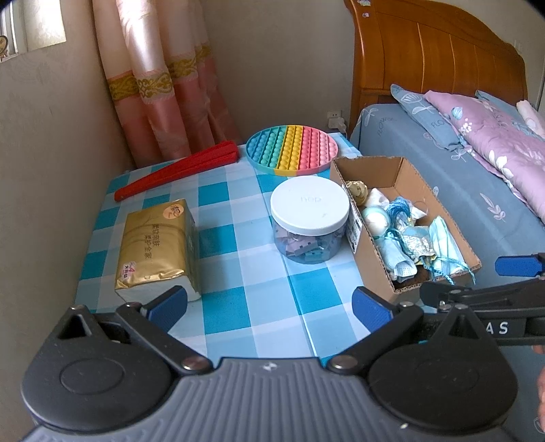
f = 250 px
[request] I'd like to know which is nearer the camera: the point at x=439, y=267 or the point at x=468, y=102.
[reply] The point at x=439, y=267.
[request] Range to the point at x=369, y=406? Roughly is fine.
[reply] 42mm.
[request] The point at x=247, y=253 vs the point at x=230, y=64, which is nearer the lens?
[reply] The point at x=247, y=253.
[request] depth from camera for the point at x=101, y=52
Roughly is fine.
[reply] 403mm.
